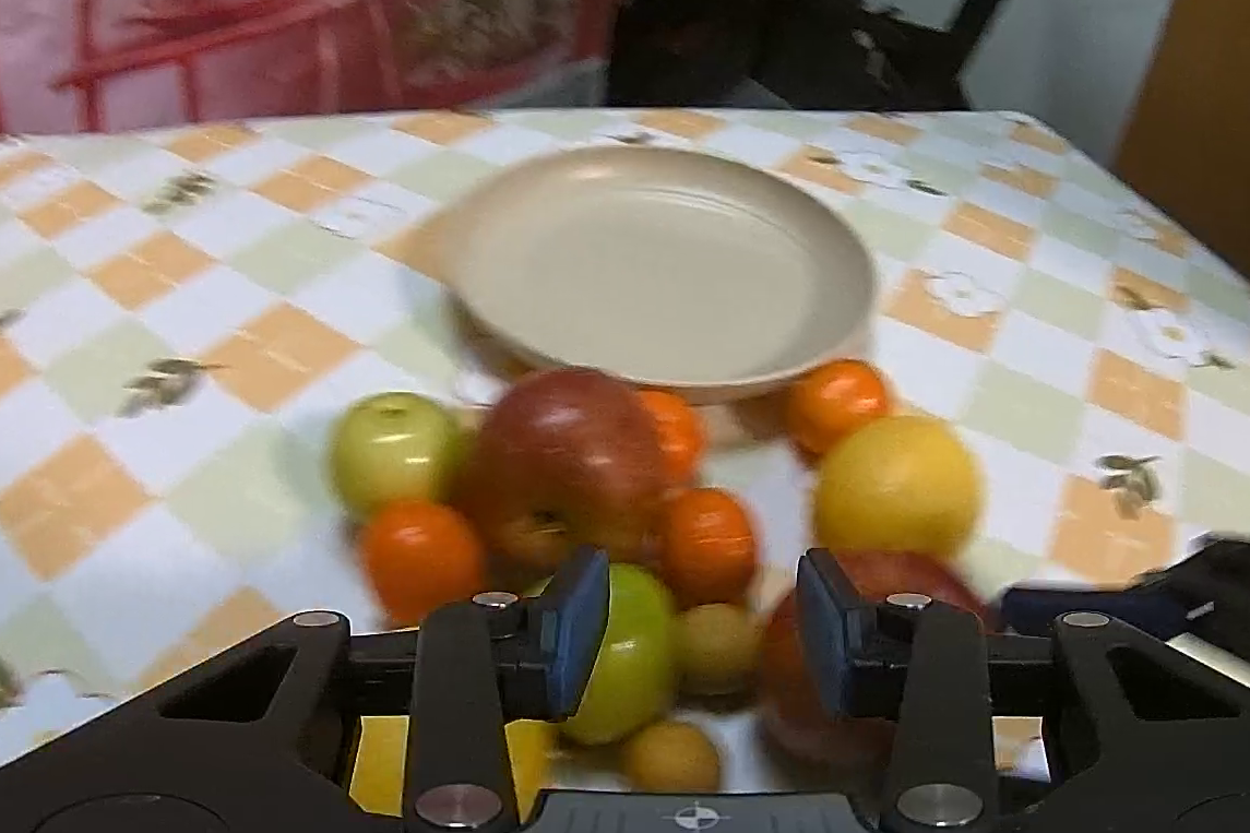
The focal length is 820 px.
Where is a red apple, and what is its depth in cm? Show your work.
Position in the image: (566, 464)
Endpoints: (533, 571), (600, 373)
Span in pixels = √((600 − 533)² + (571 − 373)²) = 209 px
Real span ≈ 6.1 cm
Distance = focal length × real span ÷ span in pixels = 820 × 6.1 ÷ 209 = 23.9 cm
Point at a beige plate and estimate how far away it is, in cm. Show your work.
Position in the image: (700, 277)
Endpoints: (452, 220), (869, 317)
Span in pixels = √((869 − 452)² + (317 − 220)²) = 428 px
Real span ≈ 19.6 cm
Distance = focal length × real span ÷ span in pixels = 820 × 19.6 ÷ 428 = 37.6 cm
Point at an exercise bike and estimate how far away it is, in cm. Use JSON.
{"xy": [700, 25], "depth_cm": 138.8}
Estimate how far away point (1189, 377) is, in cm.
39.8
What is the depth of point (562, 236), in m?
0.40
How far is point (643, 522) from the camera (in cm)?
23.2
